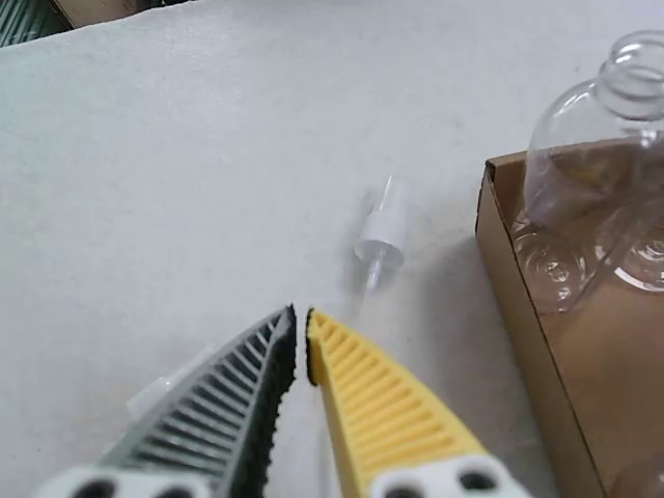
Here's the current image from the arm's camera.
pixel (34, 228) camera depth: 0.271 m.
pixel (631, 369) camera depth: 0.183 m.
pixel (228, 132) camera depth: 0.291 m.
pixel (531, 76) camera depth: 0.280 m.
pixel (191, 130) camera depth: 0.297 m.
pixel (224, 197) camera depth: 0.263 m.
